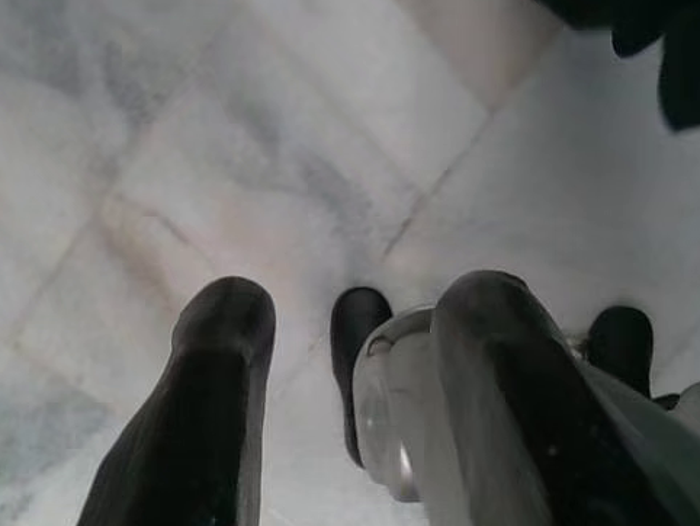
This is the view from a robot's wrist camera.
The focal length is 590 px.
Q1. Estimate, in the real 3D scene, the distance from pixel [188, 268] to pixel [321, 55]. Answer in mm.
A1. 253 mm

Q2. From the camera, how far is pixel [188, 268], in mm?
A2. 602 mm

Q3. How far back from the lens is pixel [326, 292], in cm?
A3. 61.2 cm

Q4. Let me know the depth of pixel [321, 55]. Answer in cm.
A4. 59.6 cm

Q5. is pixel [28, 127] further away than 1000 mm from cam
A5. nope

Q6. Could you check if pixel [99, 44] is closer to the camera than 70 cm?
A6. yep

